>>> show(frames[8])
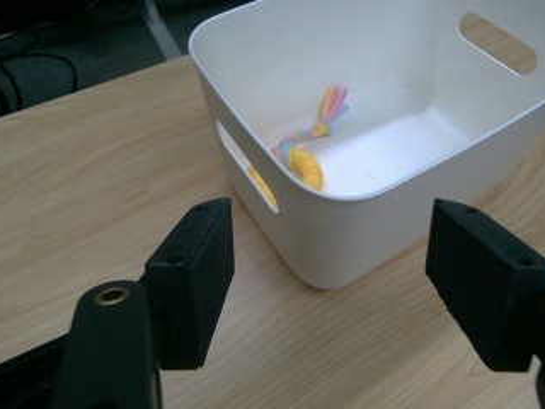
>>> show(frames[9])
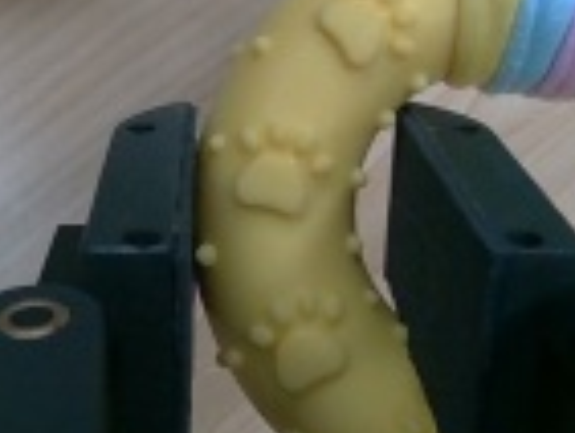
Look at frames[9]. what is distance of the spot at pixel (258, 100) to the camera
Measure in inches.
3.5
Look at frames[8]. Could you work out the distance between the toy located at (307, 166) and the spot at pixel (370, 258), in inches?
4.4
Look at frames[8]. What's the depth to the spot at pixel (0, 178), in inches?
14.9
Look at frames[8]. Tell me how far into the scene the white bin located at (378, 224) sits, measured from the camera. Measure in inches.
8.3
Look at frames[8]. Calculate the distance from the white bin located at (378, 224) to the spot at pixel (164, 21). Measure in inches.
66.2
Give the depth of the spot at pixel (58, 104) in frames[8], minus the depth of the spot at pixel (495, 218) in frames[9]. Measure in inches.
13.9
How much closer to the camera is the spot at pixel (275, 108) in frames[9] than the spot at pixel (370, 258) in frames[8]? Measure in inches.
6.9
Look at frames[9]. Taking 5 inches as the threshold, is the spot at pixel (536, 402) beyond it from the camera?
Nope.
